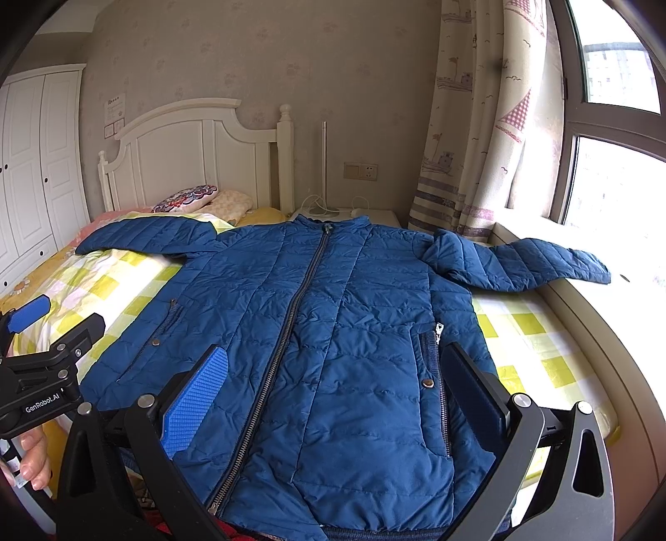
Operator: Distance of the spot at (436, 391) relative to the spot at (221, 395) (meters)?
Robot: 0.214 meters
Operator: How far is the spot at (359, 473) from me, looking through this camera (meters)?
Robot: 0.150 meters
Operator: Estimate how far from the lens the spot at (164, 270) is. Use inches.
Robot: 17.9 inches
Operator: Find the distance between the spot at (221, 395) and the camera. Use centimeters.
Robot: 21.3 centimeters
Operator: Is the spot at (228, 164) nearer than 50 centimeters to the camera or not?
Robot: no
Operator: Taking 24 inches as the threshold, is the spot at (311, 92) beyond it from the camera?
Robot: yes
